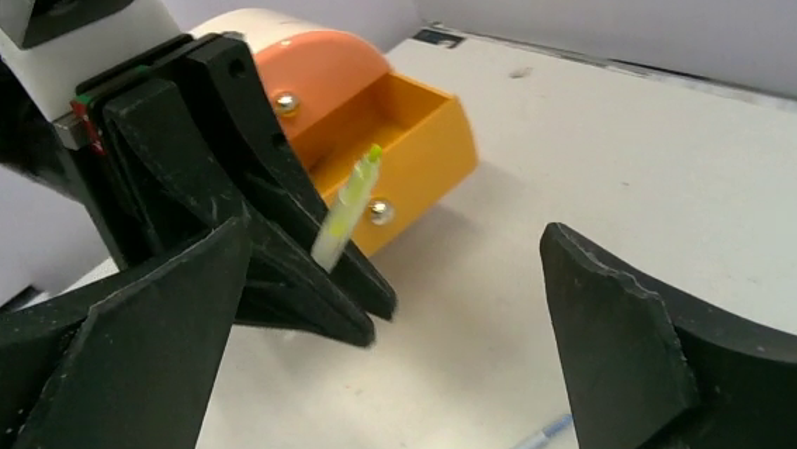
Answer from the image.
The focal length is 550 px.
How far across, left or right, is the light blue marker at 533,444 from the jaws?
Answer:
My estimate is 9.3 centimetres to the right.
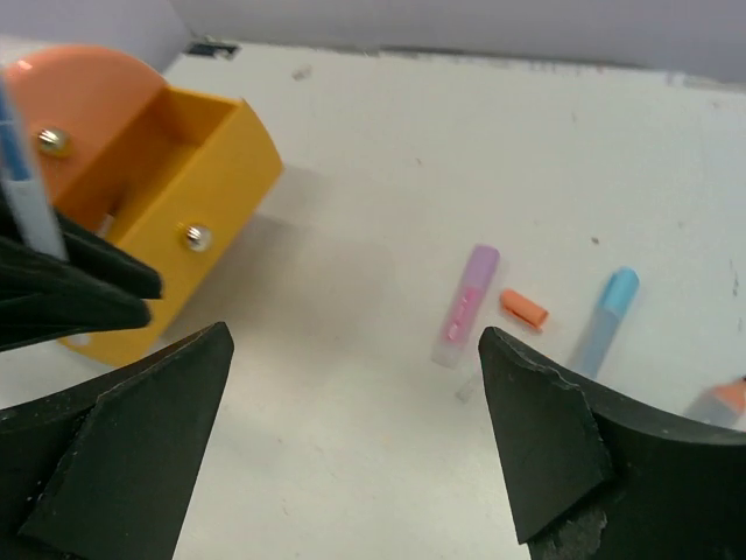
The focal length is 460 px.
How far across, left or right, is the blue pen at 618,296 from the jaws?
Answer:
My estimate is 20.4 centimetres to the right.
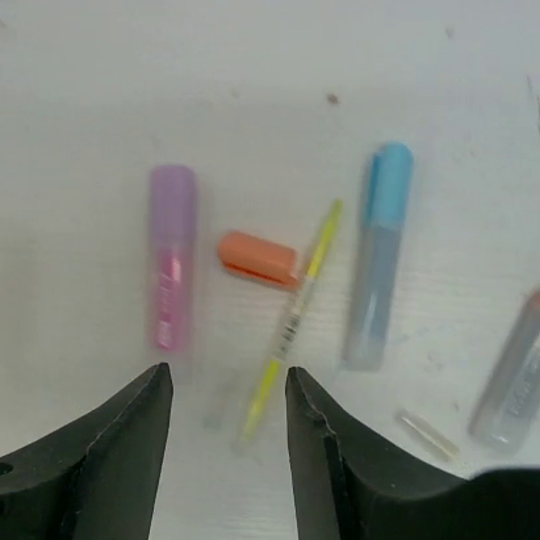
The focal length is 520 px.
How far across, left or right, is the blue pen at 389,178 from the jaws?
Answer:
My estimate is 7.7 centimetres to the right.
